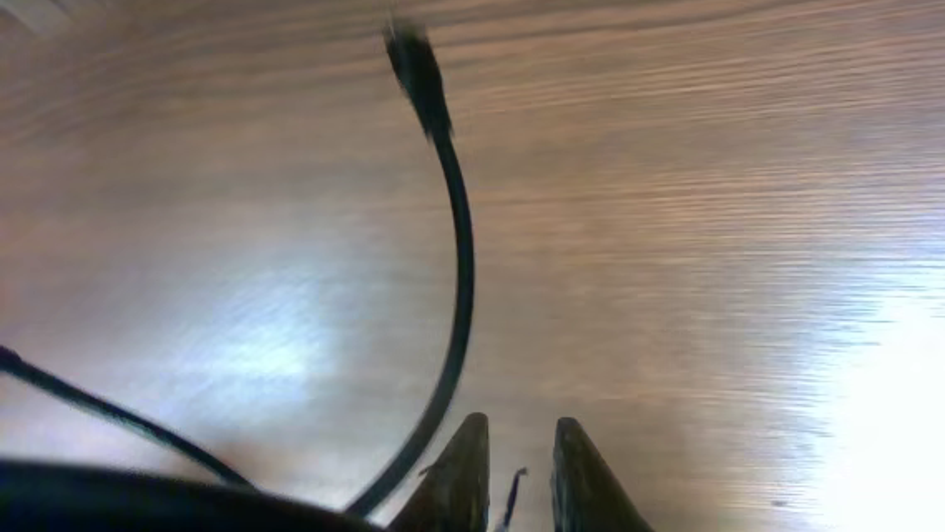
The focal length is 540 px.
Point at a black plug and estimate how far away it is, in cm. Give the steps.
Position in the image: (416, 65)
Opposite edges: (397, 20), (443, 136)
Size in the image = sqrt((443 - 397)**2 + (136 - 20)**2) = 125 px
Physical size ~ 5.9 cm
Depth = focal length * physical size / size in the image = 540 * 5.9 / 125 = 25.5 cm
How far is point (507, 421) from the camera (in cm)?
30.9
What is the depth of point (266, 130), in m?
0.298
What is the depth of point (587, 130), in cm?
24.7
